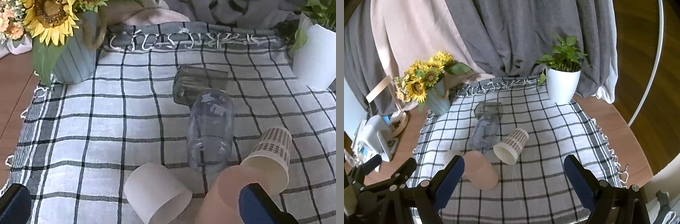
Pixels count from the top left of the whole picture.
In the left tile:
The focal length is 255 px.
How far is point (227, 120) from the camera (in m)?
0.349
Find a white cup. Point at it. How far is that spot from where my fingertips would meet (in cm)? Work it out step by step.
Where the fingertips would meet: pixel (134, 179), depth ≈ 13.1 cm
White cup: pixel (157, 195), depth ≈ 27.3 cm
Forward = object depth - fingertip depth = 27.3 - 13.1 = 14.2 cm
Right of the fingertips ≈ 2.6 cm
Down from the fingertips ≈ 5.7 cm
Distance = √(forward² + right² + down²) = √(14.2² + 2.6² + 5.7²) = 15.5 cm
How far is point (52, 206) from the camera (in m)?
0.332
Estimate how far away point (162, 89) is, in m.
0.495
